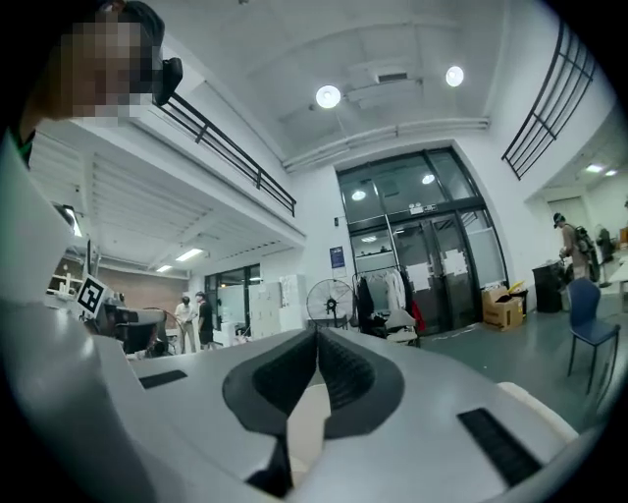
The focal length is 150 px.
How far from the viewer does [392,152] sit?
3.535 metres

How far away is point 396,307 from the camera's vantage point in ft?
8.010

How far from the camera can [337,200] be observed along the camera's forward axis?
369.7cm

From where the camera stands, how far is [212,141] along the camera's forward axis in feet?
5.831

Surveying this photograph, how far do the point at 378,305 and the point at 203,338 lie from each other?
13.395 ft

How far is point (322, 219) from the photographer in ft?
12.186

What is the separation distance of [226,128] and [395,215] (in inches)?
165.36

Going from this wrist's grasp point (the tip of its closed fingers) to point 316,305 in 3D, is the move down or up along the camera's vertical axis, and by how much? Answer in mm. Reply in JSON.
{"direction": "down", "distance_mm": 903}

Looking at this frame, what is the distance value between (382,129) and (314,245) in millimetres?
3628

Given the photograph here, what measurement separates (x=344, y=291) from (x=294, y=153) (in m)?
4.667

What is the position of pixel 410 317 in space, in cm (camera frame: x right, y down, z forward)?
(154.6, 105.2, 212.7)

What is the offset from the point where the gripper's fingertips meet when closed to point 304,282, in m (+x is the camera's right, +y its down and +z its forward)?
(-0.304, 0.603, 3.337)

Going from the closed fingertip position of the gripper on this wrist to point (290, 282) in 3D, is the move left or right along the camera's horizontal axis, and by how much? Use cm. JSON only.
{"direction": "left", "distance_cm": 59.2}

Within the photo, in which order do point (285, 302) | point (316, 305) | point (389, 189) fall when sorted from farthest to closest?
point (389, 189) → point (285, 302) → point (316, 305)

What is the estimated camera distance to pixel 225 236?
309.3cm

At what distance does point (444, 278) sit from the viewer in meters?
2.707

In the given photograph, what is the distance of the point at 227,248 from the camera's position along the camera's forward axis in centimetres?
380.8

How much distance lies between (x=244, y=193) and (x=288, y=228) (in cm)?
128.7

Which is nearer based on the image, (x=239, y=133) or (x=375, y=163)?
(x=239, y=133)

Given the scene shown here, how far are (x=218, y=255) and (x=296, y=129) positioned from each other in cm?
476.5

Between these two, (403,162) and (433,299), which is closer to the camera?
(433,299)

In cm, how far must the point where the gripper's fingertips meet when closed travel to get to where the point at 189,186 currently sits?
197.5

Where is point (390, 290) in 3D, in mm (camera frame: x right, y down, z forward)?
(1380, 681, 2631)

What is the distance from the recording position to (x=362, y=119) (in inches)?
135.09

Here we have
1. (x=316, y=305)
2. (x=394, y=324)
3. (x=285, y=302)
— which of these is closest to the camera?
(x=394, y=324)

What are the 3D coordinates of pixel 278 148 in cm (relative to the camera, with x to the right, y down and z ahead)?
(-112.3, -299.6, 359.5)

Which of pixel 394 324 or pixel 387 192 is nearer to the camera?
pixel 394 324
